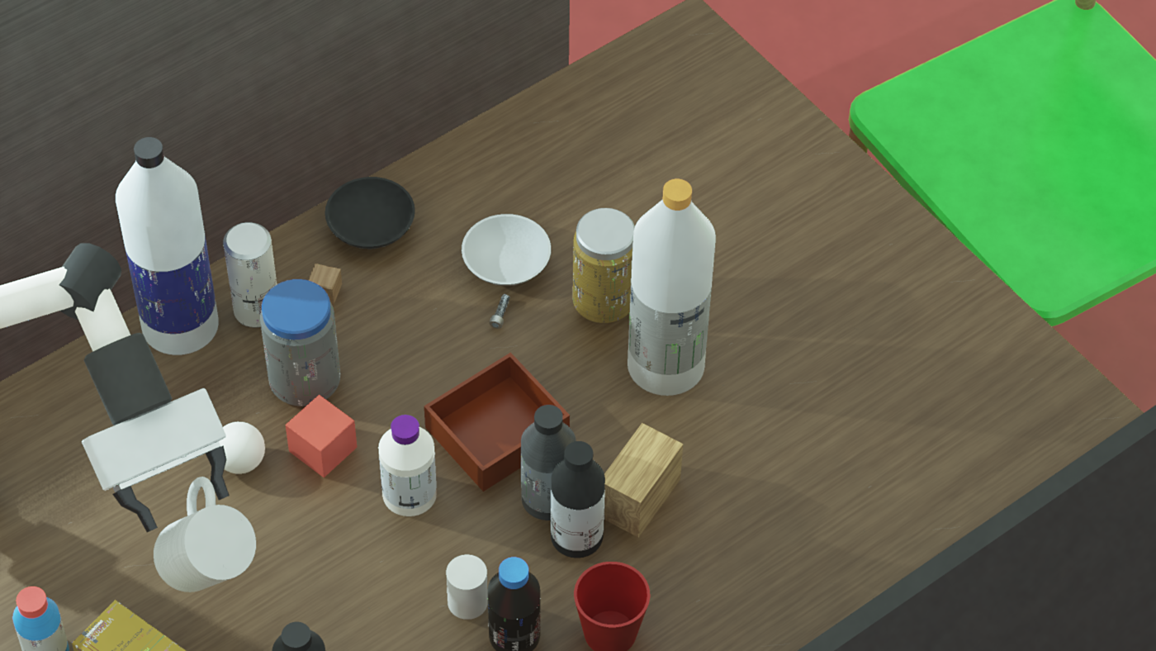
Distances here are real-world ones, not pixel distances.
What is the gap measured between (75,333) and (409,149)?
0.537 meters

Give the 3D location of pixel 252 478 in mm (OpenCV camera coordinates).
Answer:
(-359, 169, 2923)

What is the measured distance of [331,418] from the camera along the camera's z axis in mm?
2908

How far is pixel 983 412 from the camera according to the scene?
2.988 meters

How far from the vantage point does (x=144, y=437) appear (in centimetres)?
267.9

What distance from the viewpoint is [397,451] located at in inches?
110.94

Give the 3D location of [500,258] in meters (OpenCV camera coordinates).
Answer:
(-0.090, -0.079, 3.106)

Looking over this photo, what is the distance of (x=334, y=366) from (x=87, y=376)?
288 millimetres

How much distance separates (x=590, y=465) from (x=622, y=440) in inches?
8.03

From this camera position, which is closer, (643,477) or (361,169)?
(643,477)

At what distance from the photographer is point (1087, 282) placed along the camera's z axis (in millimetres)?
3396

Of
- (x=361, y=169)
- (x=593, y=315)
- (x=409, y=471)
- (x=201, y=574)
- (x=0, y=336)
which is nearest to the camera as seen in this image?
(x=201, y=574)

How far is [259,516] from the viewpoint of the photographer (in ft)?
9.494

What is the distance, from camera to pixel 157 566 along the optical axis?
271.5cm

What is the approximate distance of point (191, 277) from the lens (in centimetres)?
292.4

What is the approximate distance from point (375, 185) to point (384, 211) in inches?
1.30

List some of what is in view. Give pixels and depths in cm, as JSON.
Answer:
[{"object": "bottle", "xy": [514, 607], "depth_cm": 271.7}, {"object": "cup", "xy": [611, 605], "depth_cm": 281.7}]
